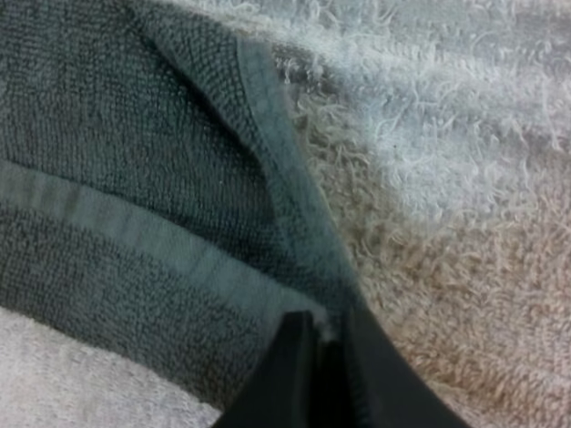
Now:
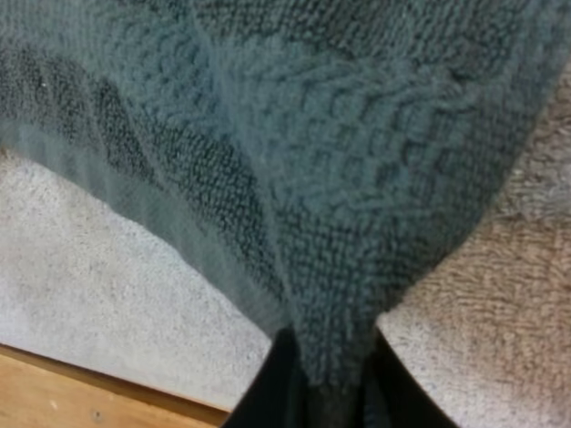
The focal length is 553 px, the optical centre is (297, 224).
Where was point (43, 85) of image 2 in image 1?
out of view
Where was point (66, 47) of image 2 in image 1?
out of view
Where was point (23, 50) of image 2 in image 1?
out of view
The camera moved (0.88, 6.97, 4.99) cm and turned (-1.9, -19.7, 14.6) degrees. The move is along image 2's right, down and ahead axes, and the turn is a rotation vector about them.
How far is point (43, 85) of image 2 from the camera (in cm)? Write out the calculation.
Same point in image 1: out of view, so can't triangulate
Depth by eye ≈ 17.0 cm
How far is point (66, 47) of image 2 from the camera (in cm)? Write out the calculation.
Same point in image 1: out of view, so can't triangulate
Depth by eye ≈ 15.7 cm
